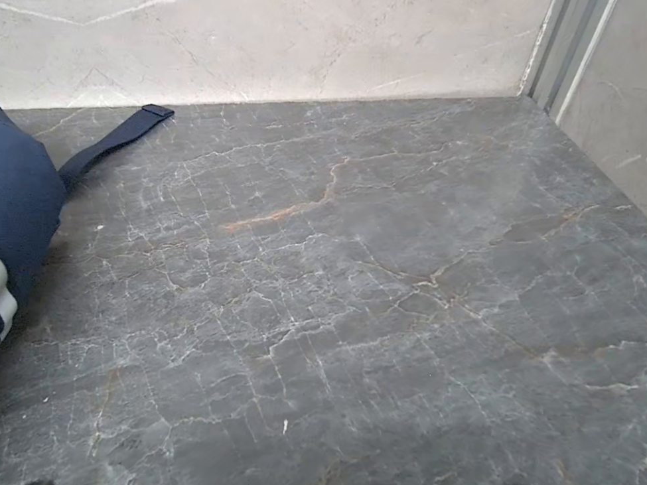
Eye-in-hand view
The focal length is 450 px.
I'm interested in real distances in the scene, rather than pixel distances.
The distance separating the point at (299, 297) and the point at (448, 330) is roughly 8.3 cm.
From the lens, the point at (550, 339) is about 25.3 cm away.
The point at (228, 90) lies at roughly 43.1 cm from the camera.
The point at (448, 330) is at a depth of 25.0 cm.
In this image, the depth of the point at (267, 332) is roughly 23.6 cm.
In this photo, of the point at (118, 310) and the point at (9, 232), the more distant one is the point at (118, 310).
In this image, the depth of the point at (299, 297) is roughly 25.6 cm.
